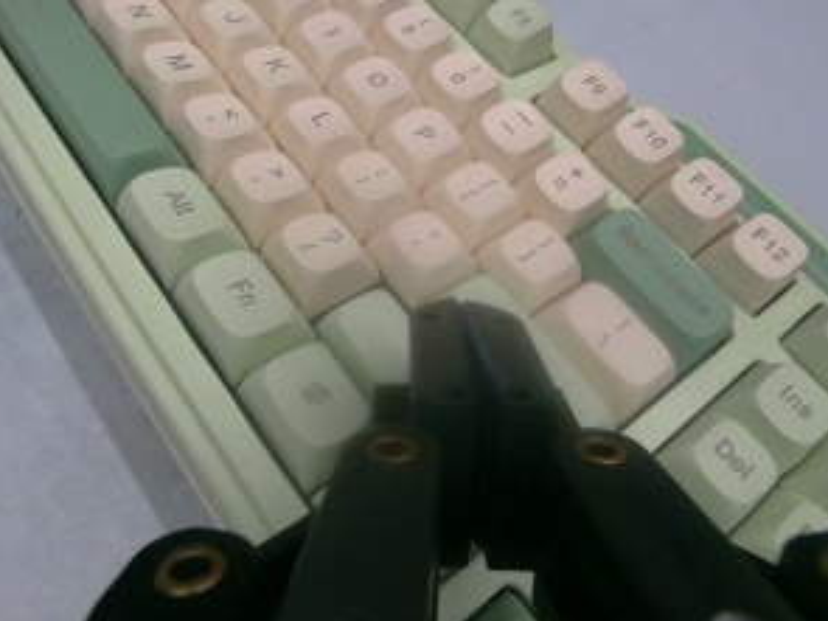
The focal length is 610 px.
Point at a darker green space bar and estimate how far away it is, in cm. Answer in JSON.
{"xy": [108, 127], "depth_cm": 12.2}
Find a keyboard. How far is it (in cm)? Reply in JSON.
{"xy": [296, 167], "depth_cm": 13.2}
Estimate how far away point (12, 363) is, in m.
0.122
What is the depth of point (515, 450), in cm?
7.6
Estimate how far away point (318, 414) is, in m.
0.101
